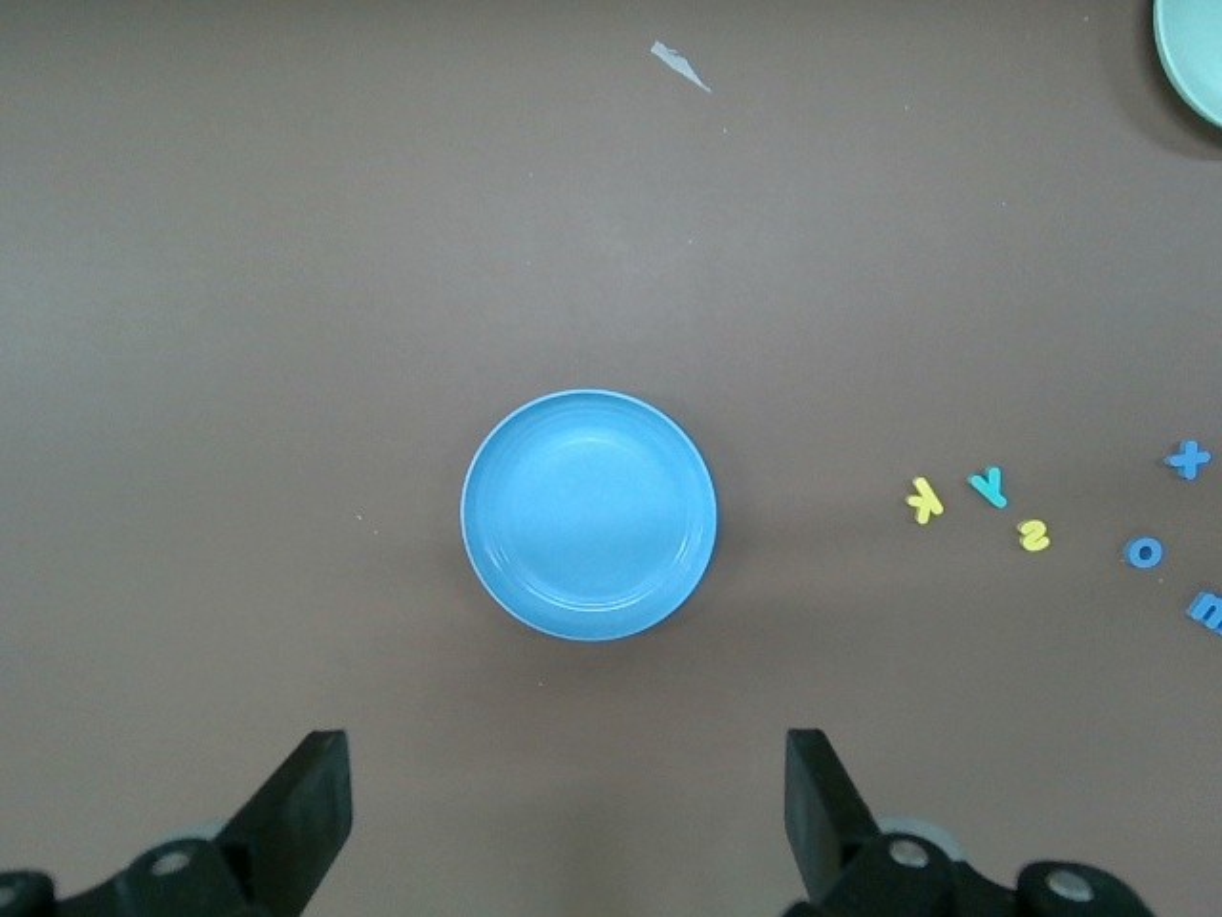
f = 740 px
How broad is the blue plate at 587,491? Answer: About 19.5cm.
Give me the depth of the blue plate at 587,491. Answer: 58.8cm or so.
